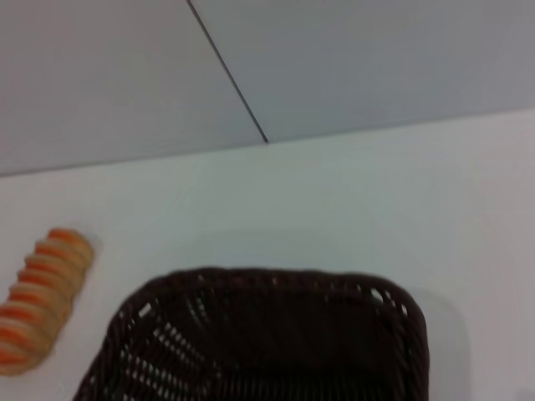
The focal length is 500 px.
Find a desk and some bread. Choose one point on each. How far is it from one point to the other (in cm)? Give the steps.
Desk: pixel (333, 200), depth: about 44.4 cm
Bread: pixel (42, 292), depth: about 45.3 cm
Difference across the image: about 27.1 cm
Depth difference = 45.3 - 44.4 = 0.9 cm
Straight-line distance = sqrt(difference across the image^2 + depth difference^2) = sqrt(27.1^2 + 0.9^2) = 27.1 cm
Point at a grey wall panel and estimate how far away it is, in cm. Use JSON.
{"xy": [359, 58], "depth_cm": 41.4}
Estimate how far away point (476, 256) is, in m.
0.367
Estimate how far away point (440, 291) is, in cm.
36.0
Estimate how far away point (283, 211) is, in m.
0.458
